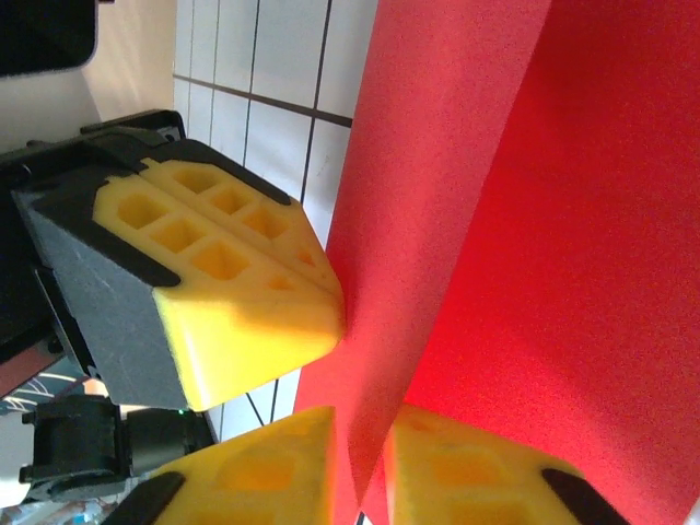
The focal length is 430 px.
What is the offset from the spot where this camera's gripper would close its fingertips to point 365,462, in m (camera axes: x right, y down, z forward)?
(0.001, 0.008, 0.000)

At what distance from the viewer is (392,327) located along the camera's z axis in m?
0.085

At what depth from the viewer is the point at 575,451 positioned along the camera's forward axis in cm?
10.0

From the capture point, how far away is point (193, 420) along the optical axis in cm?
43.0

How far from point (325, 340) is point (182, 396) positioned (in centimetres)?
3.5

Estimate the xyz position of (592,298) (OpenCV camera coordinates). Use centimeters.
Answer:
(5.4, 0.7, 9.5)

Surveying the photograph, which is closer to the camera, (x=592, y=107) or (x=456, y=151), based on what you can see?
(x=456, y=151)

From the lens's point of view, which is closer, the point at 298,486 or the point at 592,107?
the point at 298,486

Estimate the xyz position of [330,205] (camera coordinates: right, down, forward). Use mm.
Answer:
(-9, -28, 196)

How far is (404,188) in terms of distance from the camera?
0.082m

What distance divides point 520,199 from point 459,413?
0.066m

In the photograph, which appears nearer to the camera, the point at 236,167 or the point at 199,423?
the point at 236,167

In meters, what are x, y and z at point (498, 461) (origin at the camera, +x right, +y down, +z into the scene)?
(0.023, 0.030, 0.066)

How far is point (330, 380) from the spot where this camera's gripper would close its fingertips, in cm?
1.9

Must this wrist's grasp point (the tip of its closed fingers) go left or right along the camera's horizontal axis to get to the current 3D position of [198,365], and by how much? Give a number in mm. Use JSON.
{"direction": "left", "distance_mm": 34}

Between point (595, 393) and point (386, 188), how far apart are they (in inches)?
2.55

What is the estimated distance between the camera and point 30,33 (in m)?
0.099

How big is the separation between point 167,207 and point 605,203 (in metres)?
0.097

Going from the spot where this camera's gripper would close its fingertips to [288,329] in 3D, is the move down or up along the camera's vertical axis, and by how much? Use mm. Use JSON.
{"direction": "up", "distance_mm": 21}

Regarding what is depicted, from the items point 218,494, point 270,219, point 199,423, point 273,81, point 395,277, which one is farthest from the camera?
point 199,423

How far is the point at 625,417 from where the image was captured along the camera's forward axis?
0.295 feet

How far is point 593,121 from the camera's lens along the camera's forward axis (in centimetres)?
9.3

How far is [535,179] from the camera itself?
0.348 ft

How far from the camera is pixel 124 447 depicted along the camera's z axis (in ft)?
1.319

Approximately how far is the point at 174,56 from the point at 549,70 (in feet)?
1.728

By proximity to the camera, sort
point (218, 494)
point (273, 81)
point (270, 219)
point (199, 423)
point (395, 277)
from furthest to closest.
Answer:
1. point (199, 423)
2. point (273, 81)
3. point (270, 219)
4. point (395, 277)
5. point (218, 494)
